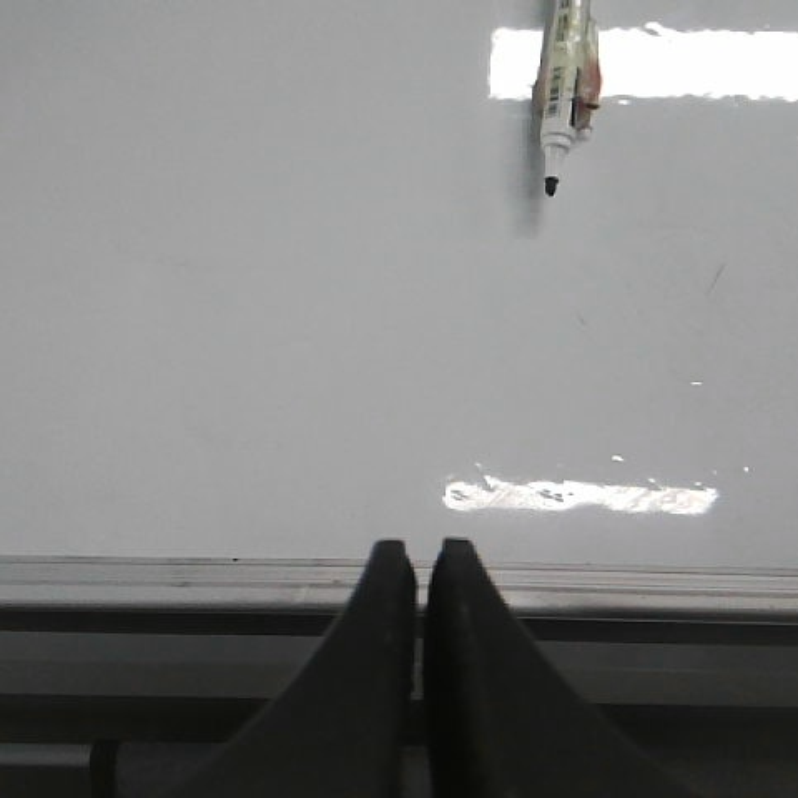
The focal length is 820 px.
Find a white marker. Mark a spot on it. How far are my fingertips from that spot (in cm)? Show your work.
Where the fingertips would meet: at (422, 598), depth ≈ 11.6 cm
White marker: at (569, 73), depth ≈ 35.9 cm
Ahead = object depth - fingertip depth = 35.9 - 11.6 = 24.3 cm
Right of the fingertips ≈ 6.3 cm
Down from the fingertips ≈ -16.0 cm
Total distance = sqrt(ahead^2 + right^2 + down^2) = sqrt(24.3^2 + 6.3^2 + (-16.0)^2) = 29.8 cm
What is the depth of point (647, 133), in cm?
37.9
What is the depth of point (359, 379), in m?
0.345
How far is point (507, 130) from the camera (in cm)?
37.7
